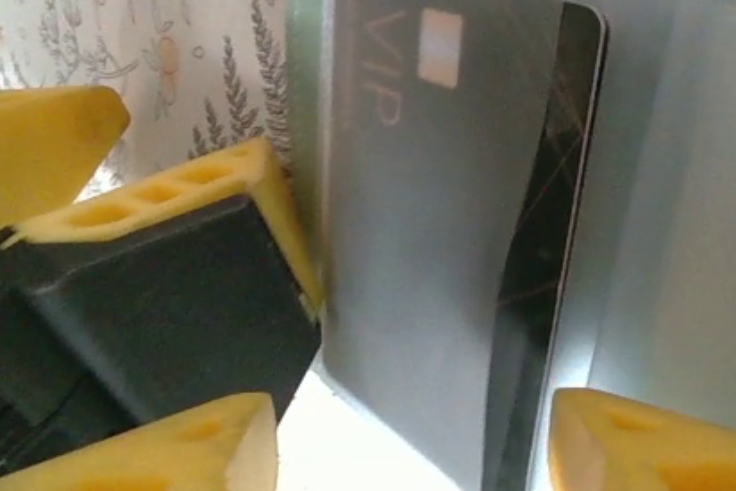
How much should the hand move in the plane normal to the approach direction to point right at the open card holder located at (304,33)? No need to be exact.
0.02 metres left / 0.04 metres up
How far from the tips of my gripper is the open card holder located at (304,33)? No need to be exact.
about 0.08 metres
